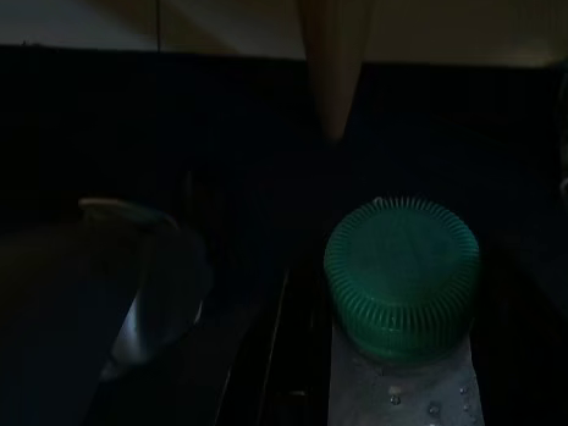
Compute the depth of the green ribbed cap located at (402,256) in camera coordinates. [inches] The green ribbed cap located at (402,256) sits about 3 in away.
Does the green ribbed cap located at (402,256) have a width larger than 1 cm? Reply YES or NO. YES
